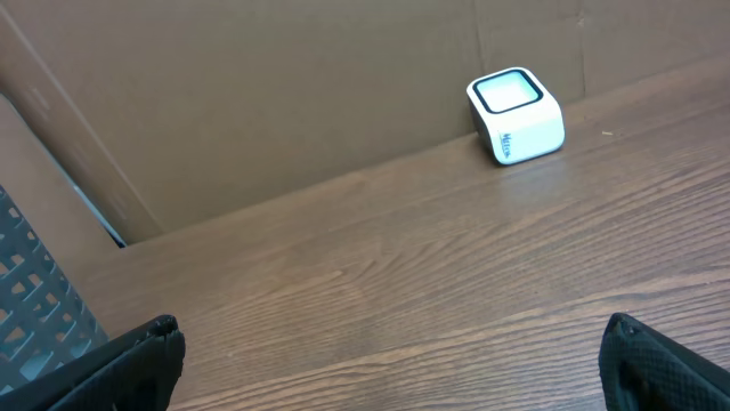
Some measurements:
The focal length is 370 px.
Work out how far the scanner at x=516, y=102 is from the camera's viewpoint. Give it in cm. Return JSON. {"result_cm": 47.3}
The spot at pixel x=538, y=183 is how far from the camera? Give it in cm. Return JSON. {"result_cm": 43.0}
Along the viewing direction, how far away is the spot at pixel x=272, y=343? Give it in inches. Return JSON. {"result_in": 13.9}
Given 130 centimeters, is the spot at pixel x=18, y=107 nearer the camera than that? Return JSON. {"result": true}
